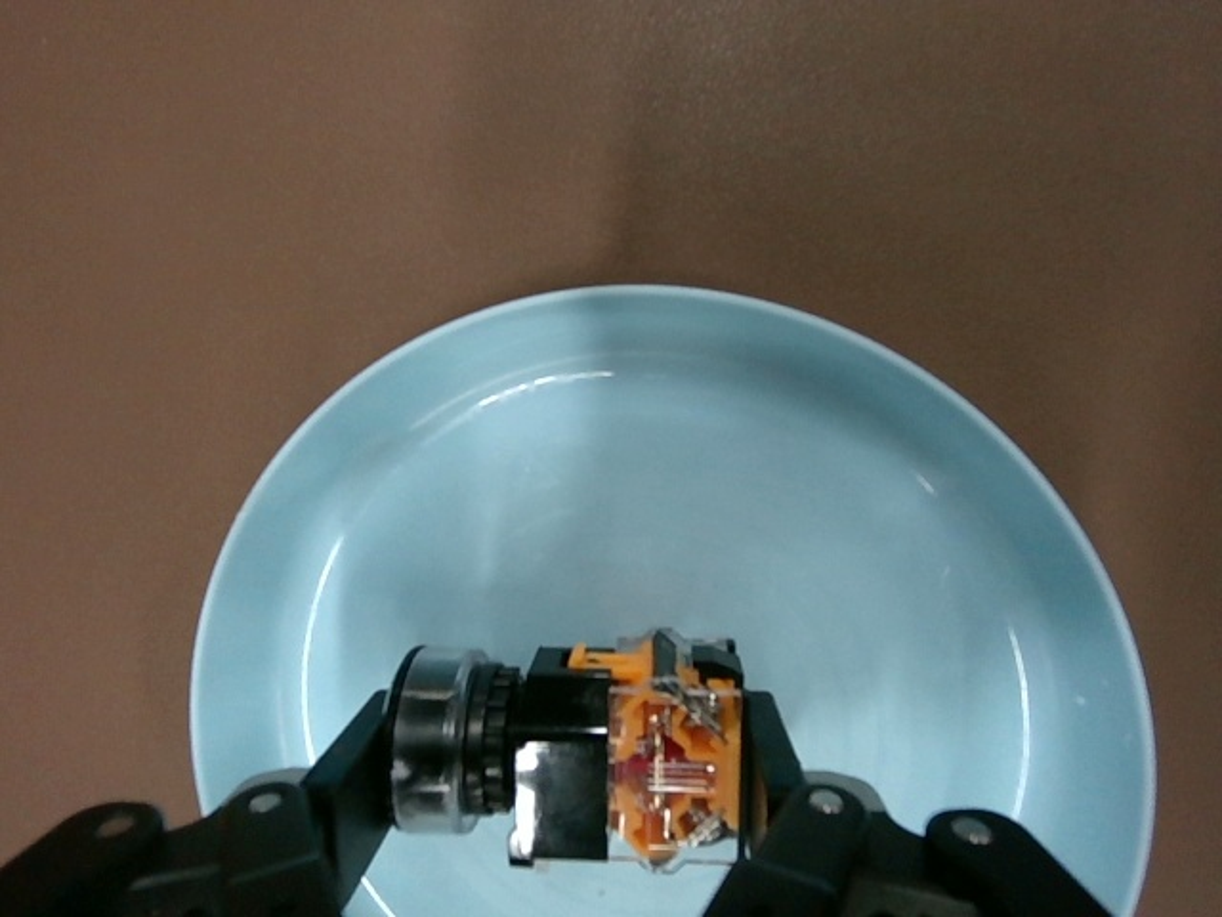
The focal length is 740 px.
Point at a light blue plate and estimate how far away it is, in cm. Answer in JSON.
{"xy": [596, 467], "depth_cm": 15.8}
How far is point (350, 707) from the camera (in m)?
0.167
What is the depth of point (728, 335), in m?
0.143
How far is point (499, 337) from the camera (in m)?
0.147
